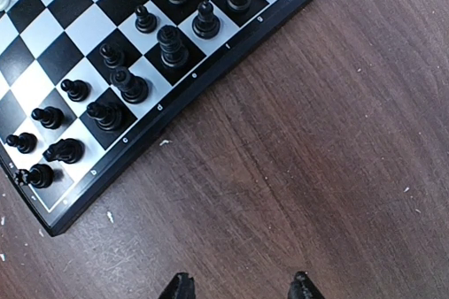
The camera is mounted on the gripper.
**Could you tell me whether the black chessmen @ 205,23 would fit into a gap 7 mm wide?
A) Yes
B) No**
B

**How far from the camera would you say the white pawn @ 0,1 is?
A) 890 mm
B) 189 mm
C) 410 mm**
B

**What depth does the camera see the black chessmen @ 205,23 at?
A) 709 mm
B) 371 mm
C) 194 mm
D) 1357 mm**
C

